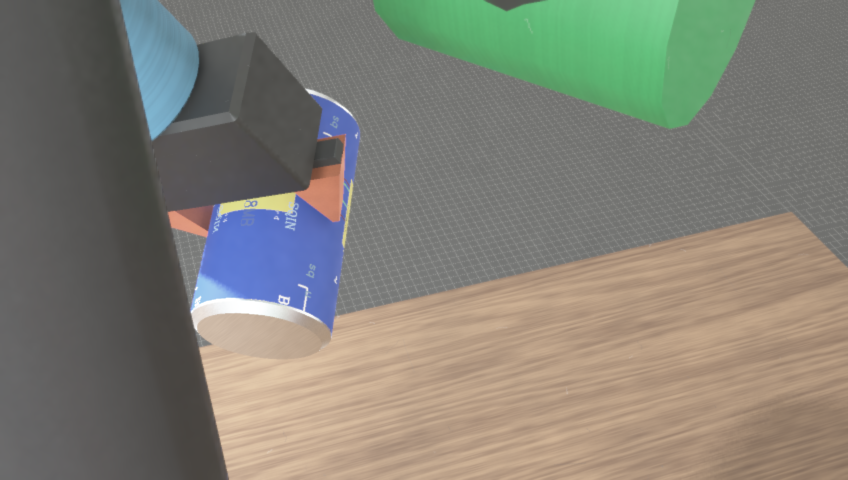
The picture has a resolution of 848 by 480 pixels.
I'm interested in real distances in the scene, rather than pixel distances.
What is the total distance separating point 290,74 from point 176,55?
5.2 centimetres

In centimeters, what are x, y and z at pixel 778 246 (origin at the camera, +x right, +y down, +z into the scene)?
(27.0, 0.5, 72.9)

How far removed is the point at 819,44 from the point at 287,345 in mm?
2143

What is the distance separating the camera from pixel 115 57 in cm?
14.0

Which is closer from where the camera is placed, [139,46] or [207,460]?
[207,460]

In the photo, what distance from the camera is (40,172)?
13.2cm

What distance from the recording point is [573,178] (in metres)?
1.863

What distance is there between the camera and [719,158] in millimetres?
1916

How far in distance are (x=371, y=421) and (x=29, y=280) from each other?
1.553 ft

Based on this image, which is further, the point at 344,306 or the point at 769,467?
the point at 344,306

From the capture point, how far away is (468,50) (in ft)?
0.837

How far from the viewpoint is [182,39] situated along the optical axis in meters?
0.365

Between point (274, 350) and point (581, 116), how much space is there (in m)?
1.653

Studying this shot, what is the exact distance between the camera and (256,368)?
632mm

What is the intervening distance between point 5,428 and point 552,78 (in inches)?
6.04

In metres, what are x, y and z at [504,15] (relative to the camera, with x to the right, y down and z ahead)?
(0.020, -0.055, 0.233)

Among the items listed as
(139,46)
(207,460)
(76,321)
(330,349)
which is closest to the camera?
(76,321)

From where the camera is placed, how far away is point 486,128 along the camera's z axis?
199.4 cm

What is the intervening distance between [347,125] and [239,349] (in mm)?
123

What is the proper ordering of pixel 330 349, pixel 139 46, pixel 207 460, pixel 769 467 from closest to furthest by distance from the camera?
pixel 207 460 < pixel 139 46 < pixel 769 467 < pixel 330 349

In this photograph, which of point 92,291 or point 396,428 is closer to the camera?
point 92,291

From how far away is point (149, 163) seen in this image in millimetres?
158

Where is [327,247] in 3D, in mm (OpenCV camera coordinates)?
(-45, 4, 447)
